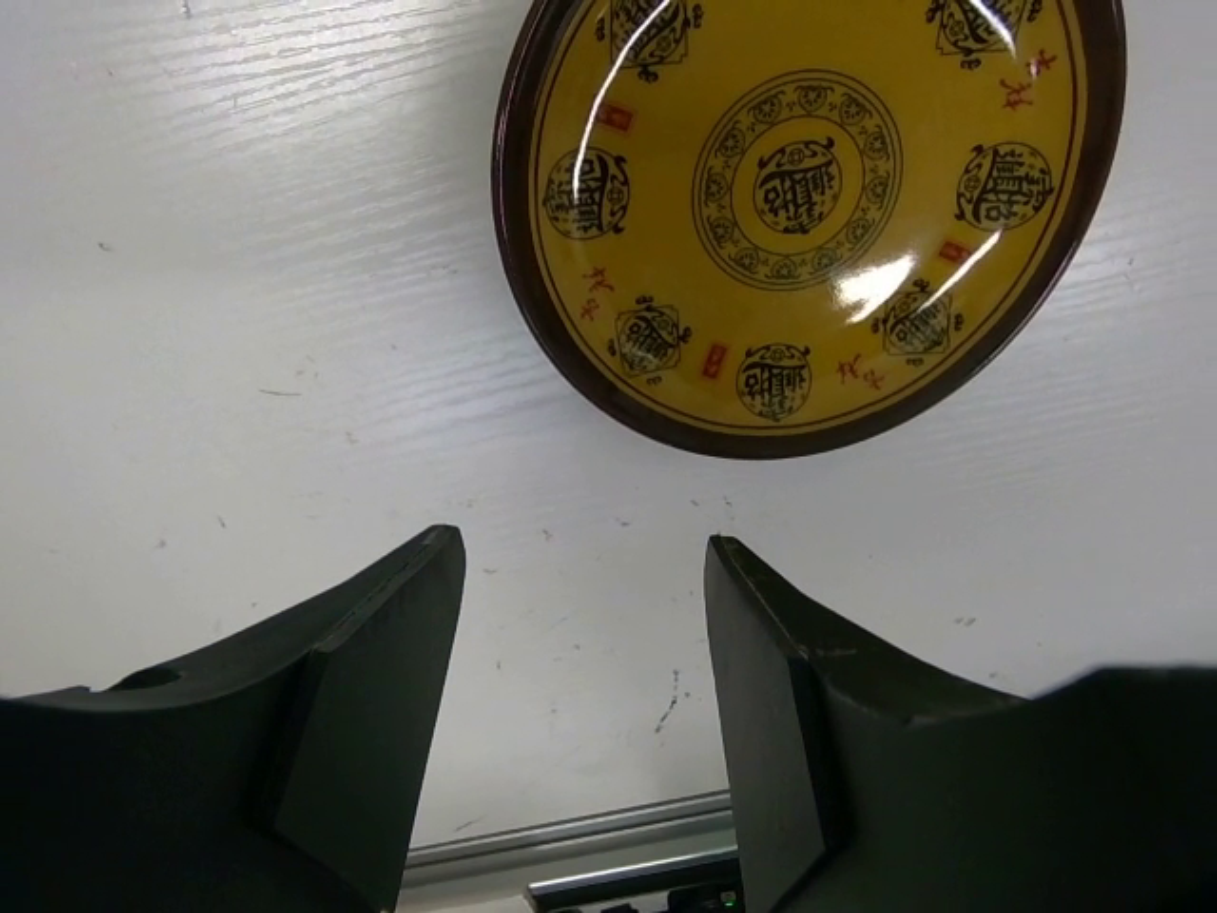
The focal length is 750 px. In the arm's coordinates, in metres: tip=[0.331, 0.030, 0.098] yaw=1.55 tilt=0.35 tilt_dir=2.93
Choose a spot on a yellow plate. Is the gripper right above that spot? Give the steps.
Yellow plate: at (784, 213)
Spot straight below the gripper: (570, 369)
Gap right in the image ≈ 0.056 m
Gap up in the image ≈ 0.047 m
Image right, in the arm's axes = (cos(yaw), sin(yaw)) = (cos(1.55), sin(1.55)) = (0.021, 1.000)
Image up, in the arm's axes = (-sin(yaw), cos(yaw)) = (-1.000, 0.021)
Move = gap right * image right + gap up * image up = 0.056 * (0.021, 1.000) + 0.047 * (-1.000, 0.021) = (-0.046, 0.057) m
New position = tip + move = (0.331, 0.030) + (-0.046, 0.057) = (0.285, 0.087) m
Distance to move = sqrt((-0.046)^2 + 0.057^2) = 0.073 m
Lined up (within 0.02 m)? 0.073 >= 0.02, so no
